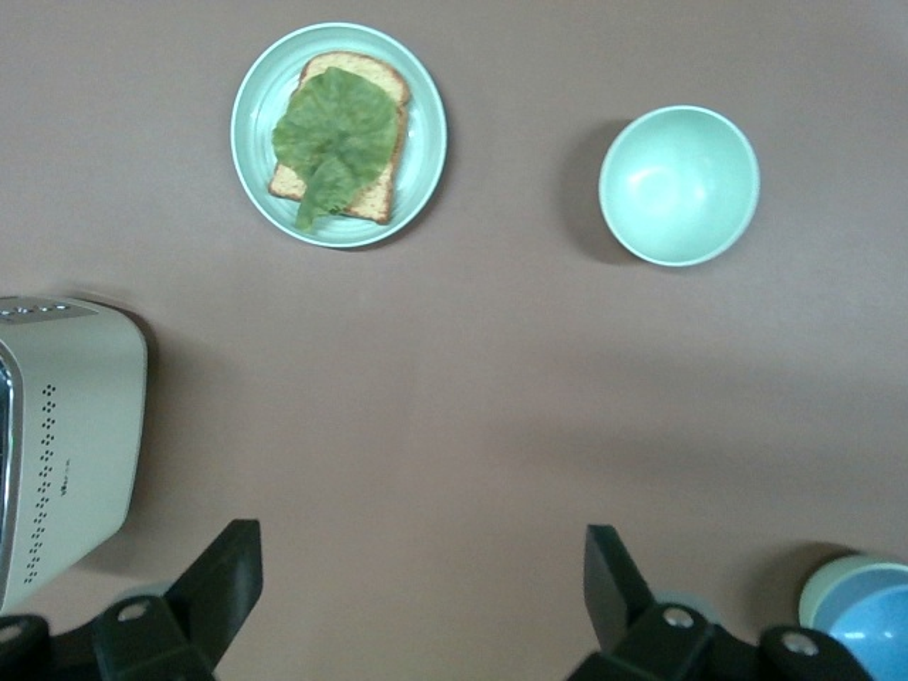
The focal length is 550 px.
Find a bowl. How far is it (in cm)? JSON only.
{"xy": [678, 178], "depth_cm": 51.3}
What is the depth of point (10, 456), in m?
0.397
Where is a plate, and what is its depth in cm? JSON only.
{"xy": [273, 78], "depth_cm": 50.6}
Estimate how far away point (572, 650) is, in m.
0.592
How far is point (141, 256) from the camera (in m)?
0.547
